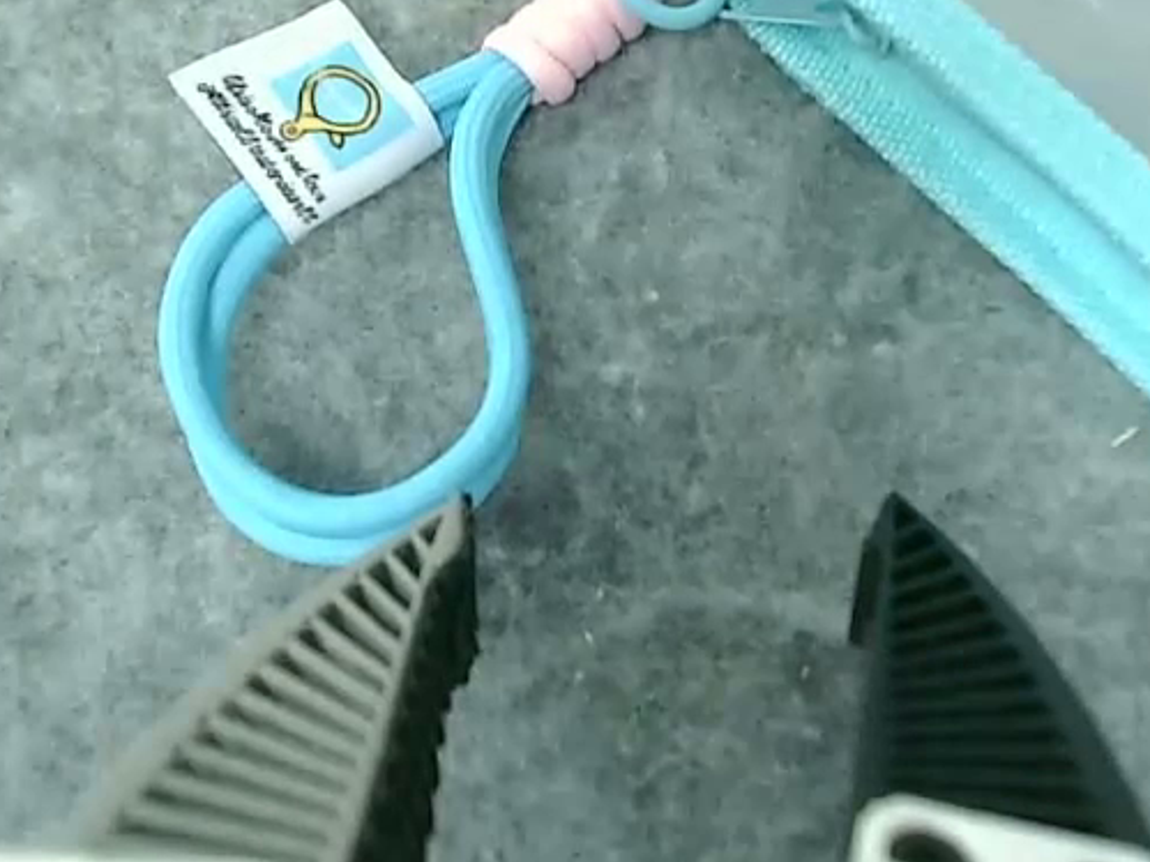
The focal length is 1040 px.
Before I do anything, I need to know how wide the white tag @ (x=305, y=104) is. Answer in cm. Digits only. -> 2.9
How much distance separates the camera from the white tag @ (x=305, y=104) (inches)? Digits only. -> 6.5
